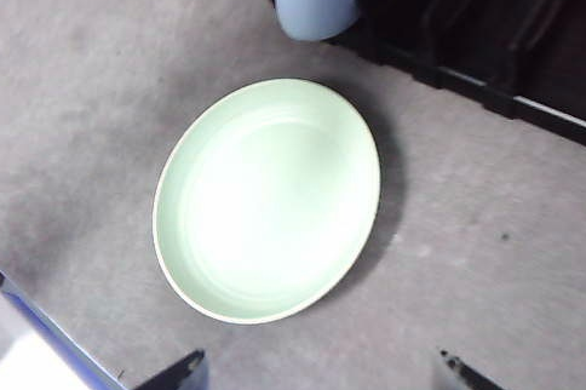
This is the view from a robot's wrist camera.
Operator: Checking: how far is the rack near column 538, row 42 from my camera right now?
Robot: 37.7 centimeters.
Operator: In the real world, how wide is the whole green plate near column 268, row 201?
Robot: 19.9 centimeters.
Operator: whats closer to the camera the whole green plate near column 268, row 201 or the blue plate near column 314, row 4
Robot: The blue plate.
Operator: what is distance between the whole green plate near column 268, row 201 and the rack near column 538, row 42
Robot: 23.0 centimeters.
